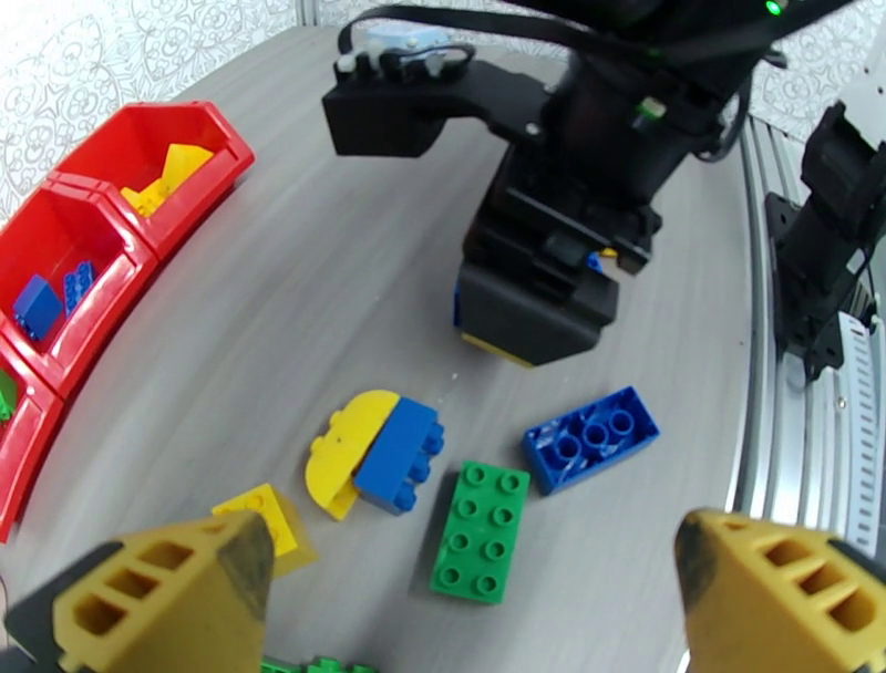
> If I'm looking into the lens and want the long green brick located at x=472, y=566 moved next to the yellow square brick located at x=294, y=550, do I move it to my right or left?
right
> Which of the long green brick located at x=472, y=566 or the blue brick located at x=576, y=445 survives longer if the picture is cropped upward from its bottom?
the blue brick
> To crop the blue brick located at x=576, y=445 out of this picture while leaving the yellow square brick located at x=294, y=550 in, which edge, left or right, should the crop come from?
right
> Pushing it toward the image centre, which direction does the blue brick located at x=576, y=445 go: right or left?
left
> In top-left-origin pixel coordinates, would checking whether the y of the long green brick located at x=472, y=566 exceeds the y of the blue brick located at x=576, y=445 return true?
yes
